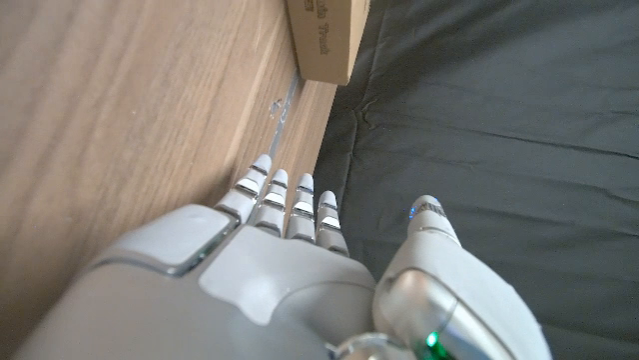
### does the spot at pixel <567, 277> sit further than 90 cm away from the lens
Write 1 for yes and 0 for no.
0

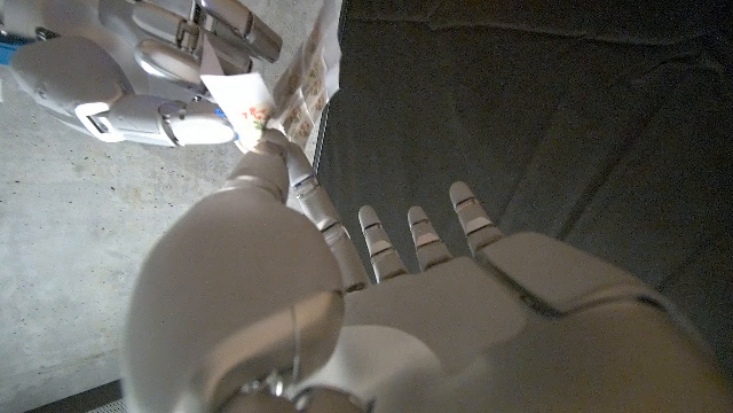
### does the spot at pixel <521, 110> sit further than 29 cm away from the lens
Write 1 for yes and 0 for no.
1

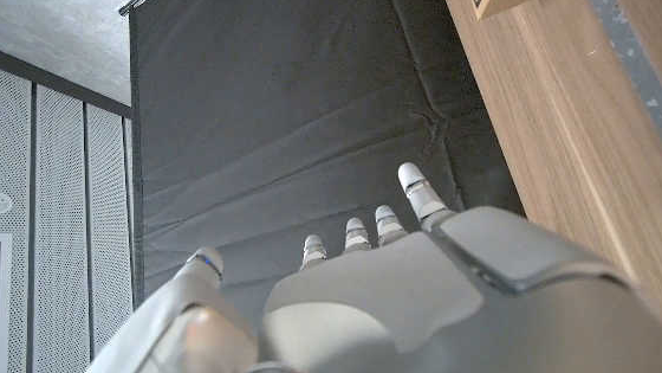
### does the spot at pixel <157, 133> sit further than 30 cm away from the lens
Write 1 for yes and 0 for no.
1

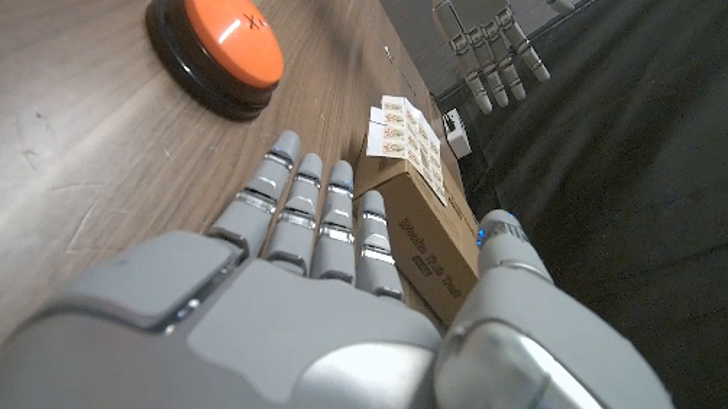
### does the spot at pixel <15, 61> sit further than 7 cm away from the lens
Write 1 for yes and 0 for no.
1

